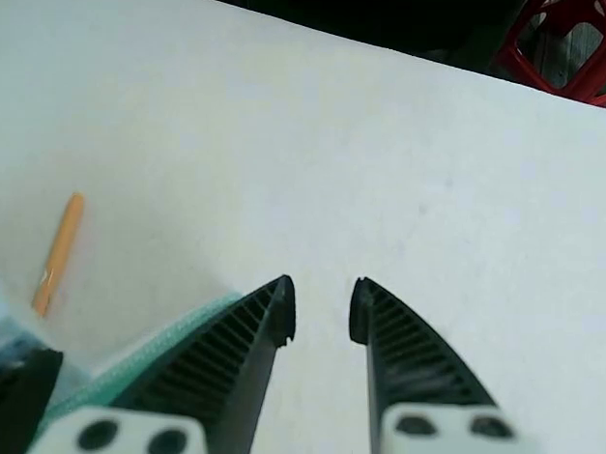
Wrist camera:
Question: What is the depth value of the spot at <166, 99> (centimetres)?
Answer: 37.0 centimetres or so.

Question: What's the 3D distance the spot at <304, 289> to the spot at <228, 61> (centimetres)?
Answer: 21.1 centimetres or so.

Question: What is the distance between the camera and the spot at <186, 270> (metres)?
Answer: Looks like 0.328 metres.

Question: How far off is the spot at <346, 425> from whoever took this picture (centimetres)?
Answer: That's 30.3 centimetres.

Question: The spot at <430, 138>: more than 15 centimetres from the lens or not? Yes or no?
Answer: Yes

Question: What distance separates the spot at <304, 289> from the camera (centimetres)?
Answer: About 32.9 centimetres from the camera.

